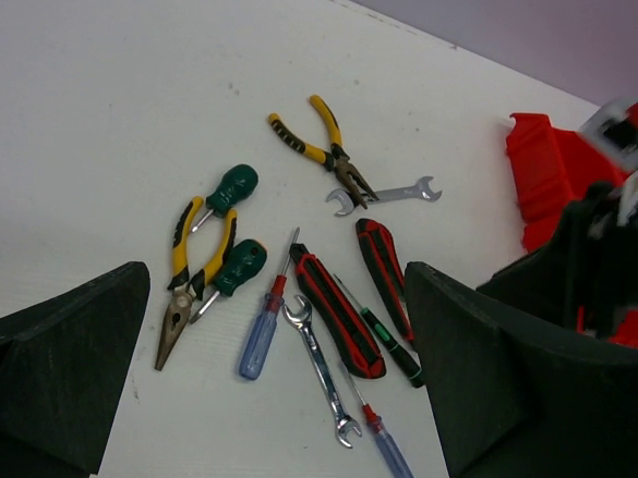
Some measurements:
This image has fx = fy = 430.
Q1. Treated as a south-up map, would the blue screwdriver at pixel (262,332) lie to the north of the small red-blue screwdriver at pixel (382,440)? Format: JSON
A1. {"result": "no"}

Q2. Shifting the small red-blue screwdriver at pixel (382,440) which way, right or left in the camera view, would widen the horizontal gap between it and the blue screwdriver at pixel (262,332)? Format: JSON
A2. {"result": "right"}

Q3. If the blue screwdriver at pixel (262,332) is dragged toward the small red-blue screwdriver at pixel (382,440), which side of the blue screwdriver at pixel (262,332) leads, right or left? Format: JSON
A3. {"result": "right"}

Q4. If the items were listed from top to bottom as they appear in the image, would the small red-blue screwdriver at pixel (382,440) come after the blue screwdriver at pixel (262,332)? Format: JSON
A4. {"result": "yes"}

